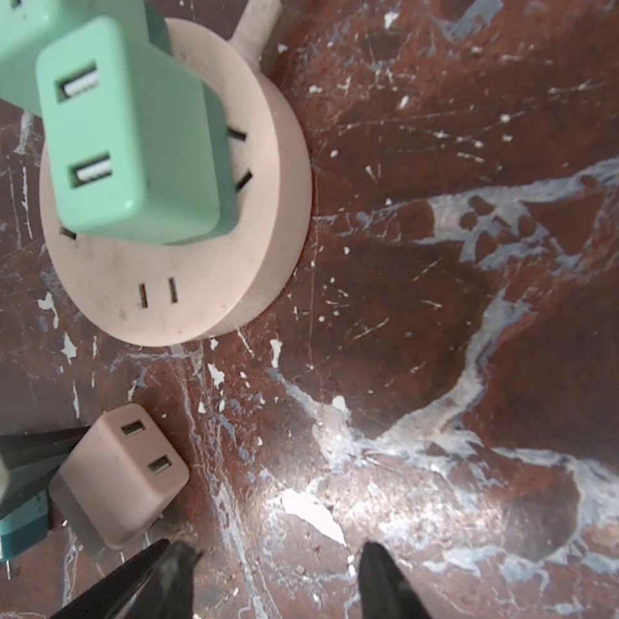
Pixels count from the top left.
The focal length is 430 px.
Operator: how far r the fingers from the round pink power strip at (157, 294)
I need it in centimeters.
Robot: roughly 8.6 centimeters
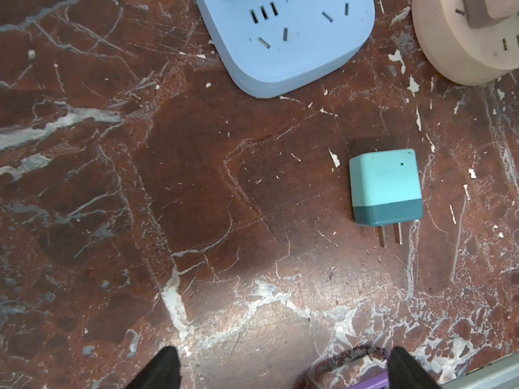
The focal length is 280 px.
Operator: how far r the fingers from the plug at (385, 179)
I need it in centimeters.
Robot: roughly 12.6 centimeters
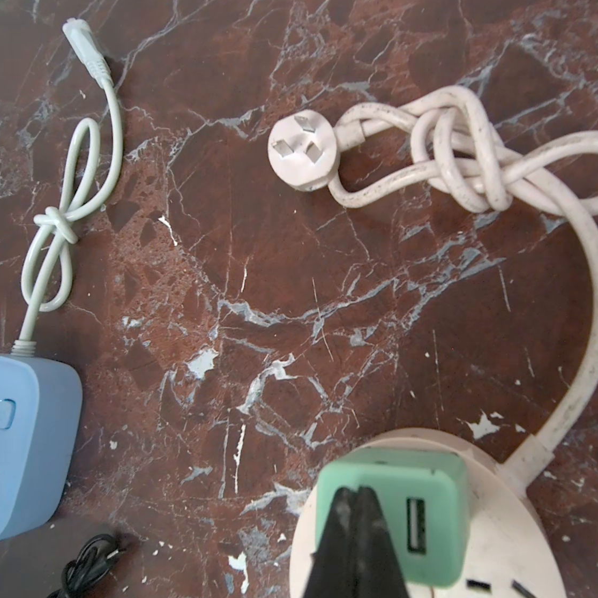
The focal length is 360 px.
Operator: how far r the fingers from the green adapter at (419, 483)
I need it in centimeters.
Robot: roughly 2.1 centimeters
